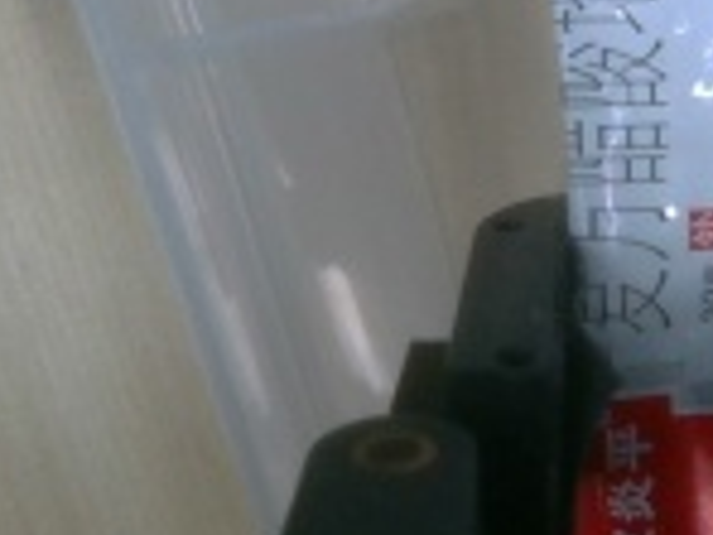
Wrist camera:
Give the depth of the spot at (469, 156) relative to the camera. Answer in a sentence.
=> I'd estimate 183 millimeters.
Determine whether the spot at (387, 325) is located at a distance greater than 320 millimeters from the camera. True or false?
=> false
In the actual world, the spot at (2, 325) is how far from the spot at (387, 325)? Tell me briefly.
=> About 69 millimeters, straight-line.
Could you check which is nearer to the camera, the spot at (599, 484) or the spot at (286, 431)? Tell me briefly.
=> Looks like the spot at (599, 484).
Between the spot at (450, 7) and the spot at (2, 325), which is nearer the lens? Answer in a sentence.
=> The spot at (450, 7) is nearer.
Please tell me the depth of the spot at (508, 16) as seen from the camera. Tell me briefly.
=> Roughly 174 millimeters.
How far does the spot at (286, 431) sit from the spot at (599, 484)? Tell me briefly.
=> Estimated: 116 millimeters.
